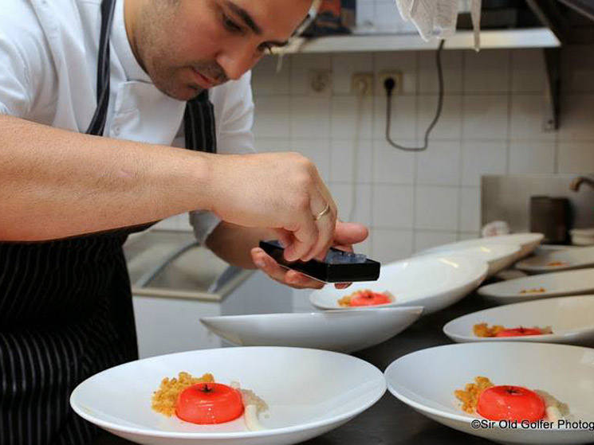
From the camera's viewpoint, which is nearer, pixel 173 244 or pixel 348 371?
pixel 348 371

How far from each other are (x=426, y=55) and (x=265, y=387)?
219 cm

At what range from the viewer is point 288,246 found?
3.34ft

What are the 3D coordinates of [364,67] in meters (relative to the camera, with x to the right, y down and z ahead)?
(0.27, -0.62, 2.97)

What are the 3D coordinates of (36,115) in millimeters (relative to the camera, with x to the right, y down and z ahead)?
(-382, -157, 1092)

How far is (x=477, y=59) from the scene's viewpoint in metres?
2.83

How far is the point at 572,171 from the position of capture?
278cm

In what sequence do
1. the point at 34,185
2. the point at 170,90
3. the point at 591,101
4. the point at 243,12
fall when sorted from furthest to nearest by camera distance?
1. the point at 591,101
2. the point at 170,90
3. the point at 243,12
4. the point at 34,185

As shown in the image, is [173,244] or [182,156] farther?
[173,244]

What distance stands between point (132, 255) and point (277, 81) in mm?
930

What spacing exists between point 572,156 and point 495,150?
285 mm

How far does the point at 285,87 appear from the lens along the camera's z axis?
3.08 m

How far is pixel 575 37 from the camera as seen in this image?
105 inches

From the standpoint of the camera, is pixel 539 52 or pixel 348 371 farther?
pixel 539 52

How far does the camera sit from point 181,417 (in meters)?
0.85

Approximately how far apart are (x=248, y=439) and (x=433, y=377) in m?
0.32

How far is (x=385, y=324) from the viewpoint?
1021mm

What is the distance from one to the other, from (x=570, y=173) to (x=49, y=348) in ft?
7.02

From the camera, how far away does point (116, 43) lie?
3.93 feet

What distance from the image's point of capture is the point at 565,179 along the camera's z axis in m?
2.60

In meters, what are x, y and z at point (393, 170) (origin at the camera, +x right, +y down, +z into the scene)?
(0.39, -0.21, 3.00)

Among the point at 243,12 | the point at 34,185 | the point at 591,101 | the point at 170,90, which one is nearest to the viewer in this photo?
the point at 34,185

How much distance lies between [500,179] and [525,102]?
1.15 ft
